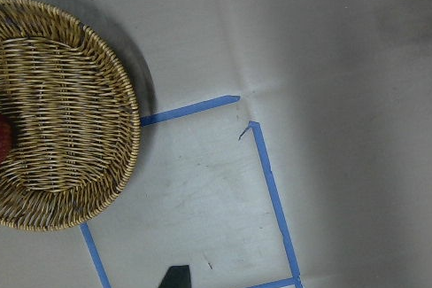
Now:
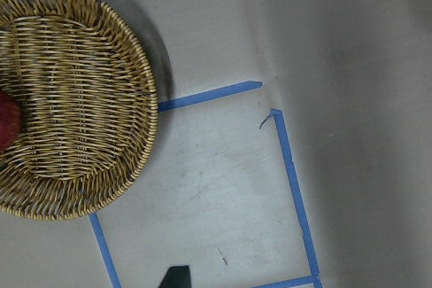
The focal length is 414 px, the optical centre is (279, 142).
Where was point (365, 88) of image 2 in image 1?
[338, 100]
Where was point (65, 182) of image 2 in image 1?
[55, 194]
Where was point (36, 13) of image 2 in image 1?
[23, 35]
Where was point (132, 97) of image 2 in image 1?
[116, 113]
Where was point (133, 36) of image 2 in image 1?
[114, 57]
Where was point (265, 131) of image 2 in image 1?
[244, 142]
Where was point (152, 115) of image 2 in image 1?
[135, 131]
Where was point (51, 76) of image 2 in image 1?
[39, 94]
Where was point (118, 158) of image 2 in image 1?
[105, 170]
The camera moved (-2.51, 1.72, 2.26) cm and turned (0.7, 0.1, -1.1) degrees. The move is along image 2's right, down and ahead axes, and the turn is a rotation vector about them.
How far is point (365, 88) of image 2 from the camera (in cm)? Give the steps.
Match in image 1: (338, 100)
Lens distortion: small
Corrected for the turn = (338, 100) rotated by (-0.7, -0.1, 1.1) degrees = (338, 106)
Disparity in x = 338 − 365 = -27 px
Pixels from centre = 338 − 279 = 59 px
Depth = (focal length × move right − pixels from centre × move ahead) ÷ disparity = (414 × (-2.51) − 59 × 2.26) ÷ (-27) = (-1039.14 − 133.34) ÷ (-27) = -1172.48 ÷ (-27) = 43.4 cm
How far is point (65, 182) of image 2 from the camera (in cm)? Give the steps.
Match in image 1: (55, 194)
Lens distortion: small
Corrected for the turn = (55, 194) rotated by (-0.7, -0.1, 1.1) degrees = (53, 195)
Disparity in y = 195 − 182 = 13 px
Pixels from centre = 195 − 142 = 53 px
Depth = (focal length × move down − pixels from centre × move ahead) ÷ disparity = (414 × 1.72 − 53 × 2.26) ÷ 13 = (712.08 − 119.78) ÷ 13 = 592.3 ÷ 13 = 45.6 cm
